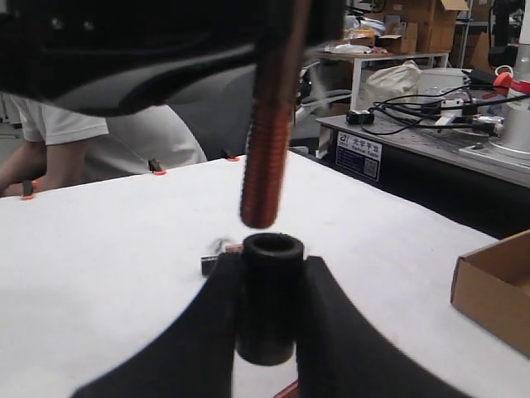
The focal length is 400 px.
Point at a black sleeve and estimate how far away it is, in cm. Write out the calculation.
Pixel: (269, 298)
Endpoints: (268, 366), (273, 233)
Span in pixels = √((273 − 268)² + (366 − 233)²) = 133 px
True span ≈ 3.5 cm
Distance from the camera = focal length × true span / span in pixels = 400 × 3.5 / 133 = 10.5 cm
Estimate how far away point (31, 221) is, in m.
0.54
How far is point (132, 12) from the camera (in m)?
0.10
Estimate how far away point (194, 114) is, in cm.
120.4
